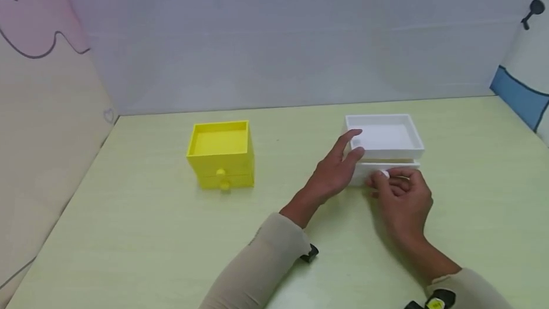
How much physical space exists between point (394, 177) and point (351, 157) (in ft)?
0.294

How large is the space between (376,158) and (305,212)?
0.156 meters

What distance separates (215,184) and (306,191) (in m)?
0.197

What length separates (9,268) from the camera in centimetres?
43.8

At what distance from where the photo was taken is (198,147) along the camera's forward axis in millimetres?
508

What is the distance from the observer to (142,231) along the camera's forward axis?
51.7 cm

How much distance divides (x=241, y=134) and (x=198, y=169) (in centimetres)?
10.8

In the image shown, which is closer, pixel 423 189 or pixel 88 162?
pixel 423 189

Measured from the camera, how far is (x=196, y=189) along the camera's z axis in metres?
0.584

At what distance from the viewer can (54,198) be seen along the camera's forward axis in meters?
0.524

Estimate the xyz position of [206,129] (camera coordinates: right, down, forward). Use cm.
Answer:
(-13.3, -5.4, 53.9)

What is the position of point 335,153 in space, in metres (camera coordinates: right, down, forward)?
(0.101, -0.001, 0.483)

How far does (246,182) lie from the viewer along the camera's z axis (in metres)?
0.572

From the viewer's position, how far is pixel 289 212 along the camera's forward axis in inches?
16.80

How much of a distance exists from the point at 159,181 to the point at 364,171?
1.395ft

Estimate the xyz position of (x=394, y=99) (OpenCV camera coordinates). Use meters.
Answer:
(0.287, -0.147, 0.714)

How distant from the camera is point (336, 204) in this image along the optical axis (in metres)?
0.544

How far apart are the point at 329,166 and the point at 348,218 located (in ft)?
0.425

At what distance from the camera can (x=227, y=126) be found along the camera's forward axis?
540 mm
